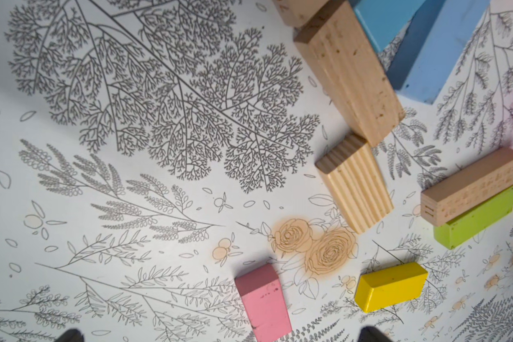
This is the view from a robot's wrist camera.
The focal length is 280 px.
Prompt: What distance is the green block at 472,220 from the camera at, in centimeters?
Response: 22 cm

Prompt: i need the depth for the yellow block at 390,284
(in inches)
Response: 9 in

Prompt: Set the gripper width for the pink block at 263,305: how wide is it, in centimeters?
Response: 3 cm

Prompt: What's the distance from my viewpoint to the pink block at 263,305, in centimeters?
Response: 20 cm

